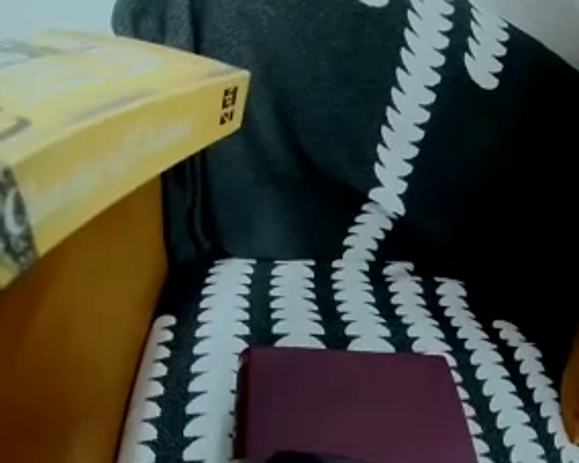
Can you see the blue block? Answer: No.
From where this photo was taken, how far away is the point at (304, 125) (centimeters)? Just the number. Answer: 27.7
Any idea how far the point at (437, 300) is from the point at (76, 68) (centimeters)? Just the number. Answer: 36.4
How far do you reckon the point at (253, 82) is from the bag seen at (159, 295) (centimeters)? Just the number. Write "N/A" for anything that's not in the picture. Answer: N/A
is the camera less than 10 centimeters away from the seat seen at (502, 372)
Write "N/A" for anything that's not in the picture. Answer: No.
